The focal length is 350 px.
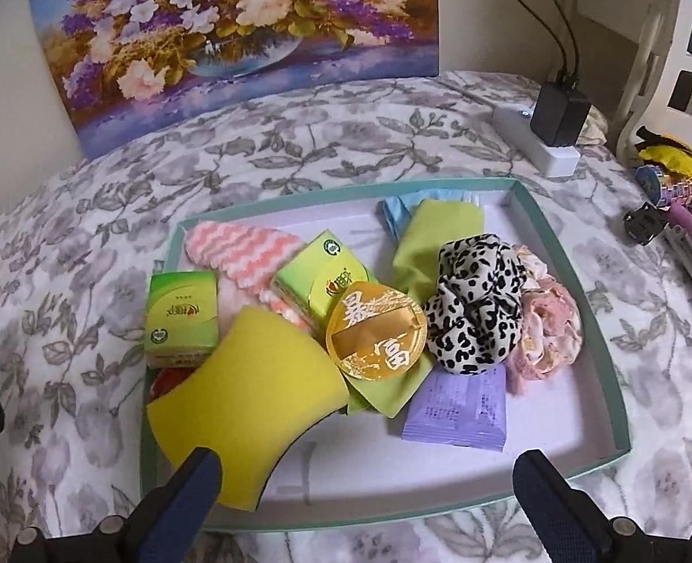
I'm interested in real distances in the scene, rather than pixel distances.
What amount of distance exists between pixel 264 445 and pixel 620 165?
51.0 cm

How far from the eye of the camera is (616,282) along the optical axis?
0.241 metres

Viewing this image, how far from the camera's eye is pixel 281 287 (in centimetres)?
20.2

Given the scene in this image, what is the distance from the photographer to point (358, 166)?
341 mm

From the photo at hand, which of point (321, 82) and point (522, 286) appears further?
point (321, 82)

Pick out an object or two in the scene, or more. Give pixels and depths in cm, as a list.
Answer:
- shallow teal-rimmed tray (564, 266): 22.3 cm

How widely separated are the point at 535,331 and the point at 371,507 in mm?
141

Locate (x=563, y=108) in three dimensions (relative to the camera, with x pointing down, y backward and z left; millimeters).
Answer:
(-182, -268, -206)

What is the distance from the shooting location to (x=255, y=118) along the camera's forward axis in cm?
43.2

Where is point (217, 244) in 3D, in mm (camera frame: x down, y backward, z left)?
(-30, -254, 97)

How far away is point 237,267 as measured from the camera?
0.229m

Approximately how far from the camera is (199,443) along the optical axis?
145mm

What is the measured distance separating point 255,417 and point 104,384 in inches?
6.79

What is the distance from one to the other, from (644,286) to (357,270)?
0.868ft

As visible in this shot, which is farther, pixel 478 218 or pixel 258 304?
pixel 478 218

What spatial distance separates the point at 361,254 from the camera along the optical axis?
26.9cm

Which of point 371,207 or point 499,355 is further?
point 371,207

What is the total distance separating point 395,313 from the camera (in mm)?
176
